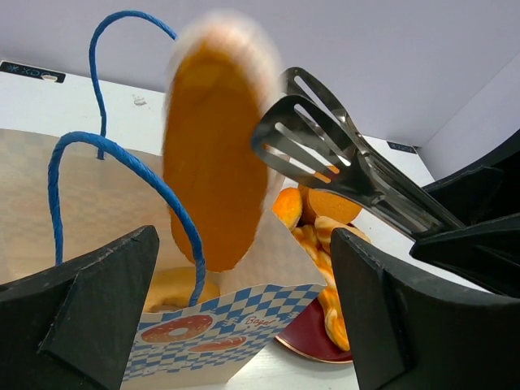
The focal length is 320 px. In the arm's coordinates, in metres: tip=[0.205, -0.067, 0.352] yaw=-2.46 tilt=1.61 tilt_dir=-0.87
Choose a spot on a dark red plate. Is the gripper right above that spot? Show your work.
Dark red plate: pixel (305, 337)
Going straight down, the gripper lands at: (204, 295)
Error right in the image ≈ 0.219 m
Error up in the image ≈ 0.080 m (as if seen from straight overhead; perspective puts the point's pixel below the landing spot)
Image right, in the arm's axes = (cos(yaw), sin(yaw)) = (cos(-2.46), sin(-2.46)) = (-0.777, -0.630)
Image up, in the arm's axes = (-sin(yaw), cos(yaw)) = (0.630, -0.777)
Move = error right * image right + error up * image up = 0.219 * (-0.777, -0.630) + 0.080 * (0.630, -0.777) = (-0.120, -0.200) m
Goal = tip + move = (0.205, -0.067) + (-0.120, -0.200) = (0.085, -0.267) m
Distance to move = sqrt((-0.120)^2 + (-0.200)^2) = 0.233 m
Lined up (within 0.02 m)? 0.233 >= 0.02, so no
